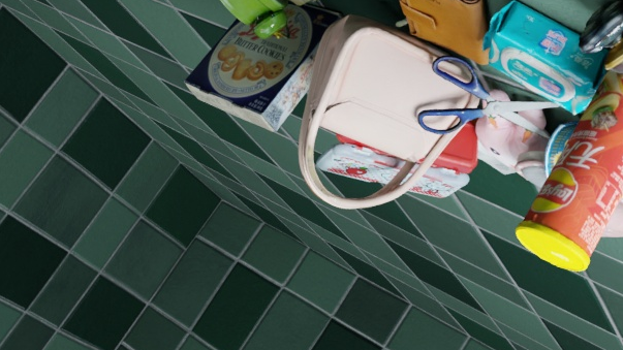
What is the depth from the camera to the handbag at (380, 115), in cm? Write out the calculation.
Opposite edges: (360, 16), (360, 209)
Actual size across the line of sight ~ 23.6 cm
Size in the image = 209 - 16 = 193 px
Focal length ~ 950 px
Depth = focal length * actual size / size in the image = 950 * 23.6 / 193 = 116.2 cm
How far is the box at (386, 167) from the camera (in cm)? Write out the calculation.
Opposite edges: (316, 168), (477, 151)
Actual size across the line of sight ~ 21.5 cm
Size in the image = sqrt((477 - 316)**2 + (168 - 151)**2) = 162 px
Depth = focal length * actual size / size in the image = 950 * 21.5 / 162 = 126.1 cm
